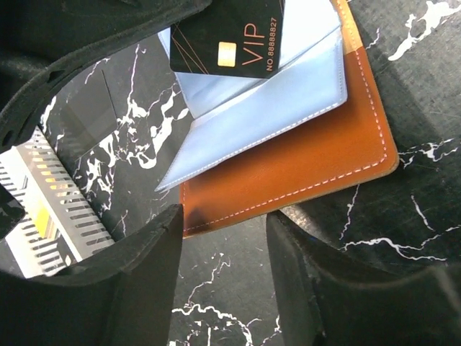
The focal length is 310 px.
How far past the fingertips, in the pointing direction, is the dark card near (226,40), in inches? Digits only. 2.5
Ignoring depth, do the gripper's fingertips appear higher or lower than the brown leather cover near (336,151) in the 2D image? lower
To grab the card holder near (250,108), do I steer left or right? right
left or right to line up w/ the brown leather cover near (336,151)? right
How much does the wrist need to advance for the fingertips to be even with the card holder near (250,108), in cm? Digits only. 3.8
